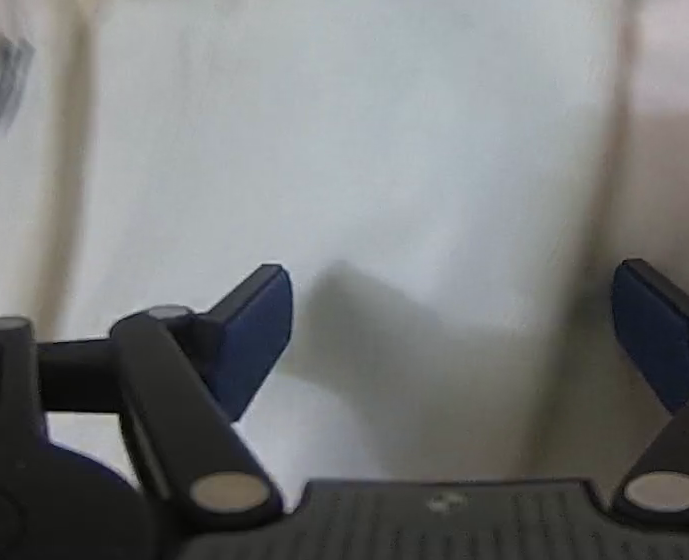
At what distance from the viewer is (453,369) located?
168 mm

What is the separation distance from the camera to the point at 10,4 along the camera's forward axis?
38.5 centimetres

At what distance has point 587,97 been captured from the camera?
15.8 centimetres

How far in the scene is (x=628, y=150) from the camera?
6.42 inches

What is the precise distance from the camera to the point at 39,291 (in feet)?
0.902

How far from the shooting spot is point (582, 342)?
0.164 m

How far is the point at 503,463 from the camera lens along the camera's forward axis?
162 millimetres

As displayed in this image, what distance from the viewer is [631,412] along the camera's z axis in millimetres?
159
